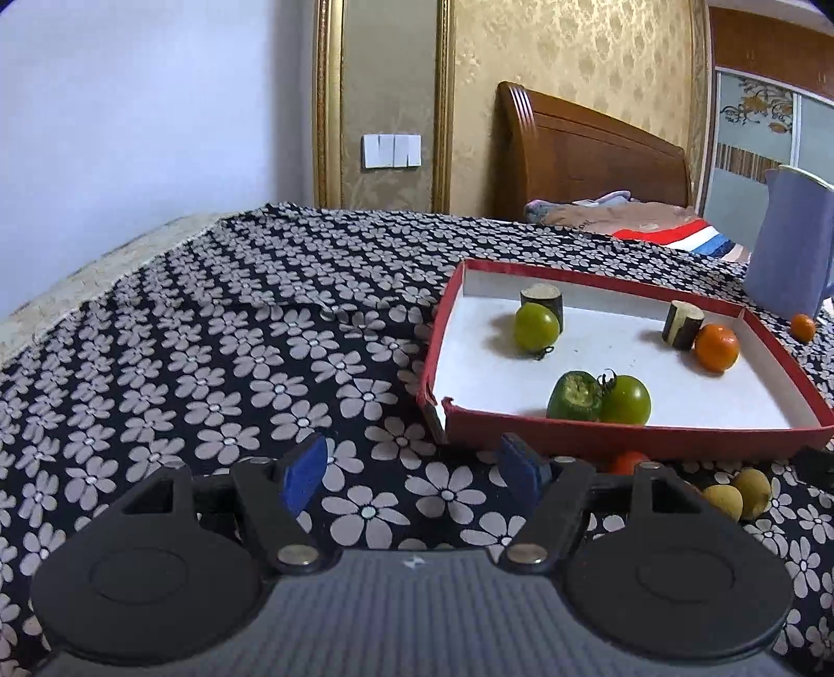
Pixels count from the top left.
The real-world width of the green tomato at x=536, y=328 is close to 3.4 cm.
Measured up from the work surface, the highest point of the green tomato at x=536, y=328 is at 3.4 cm.
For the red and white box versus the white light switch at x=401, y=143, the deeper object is the white light switch.
